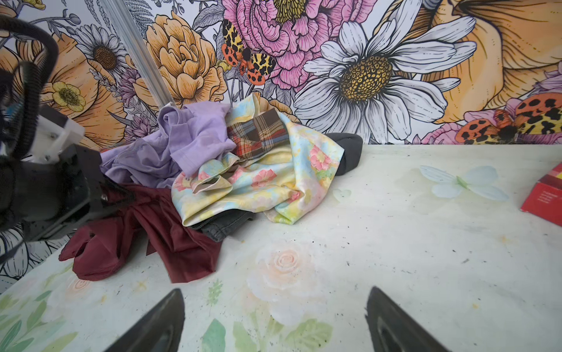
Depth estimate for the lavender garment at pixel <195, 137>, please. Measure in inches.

Around 15.7 inches.

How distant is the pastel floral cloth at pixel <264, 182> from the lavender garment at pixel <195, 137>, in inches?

Close to 7.0 inches.

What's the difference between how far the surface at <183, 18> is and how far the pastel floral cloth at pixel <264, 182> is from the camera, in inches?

by 6.5 inches

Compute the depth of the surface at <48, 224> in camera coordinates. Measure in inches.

It's roughly 7.7 inches from the lens.

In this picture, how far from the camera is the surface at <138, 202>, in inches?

Around 12.4 inches.

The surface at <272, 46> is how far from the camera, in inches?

Approximately 18.1 inches.

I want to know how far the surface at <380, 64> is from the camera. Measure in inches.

Somewhere near 15.4 inches.

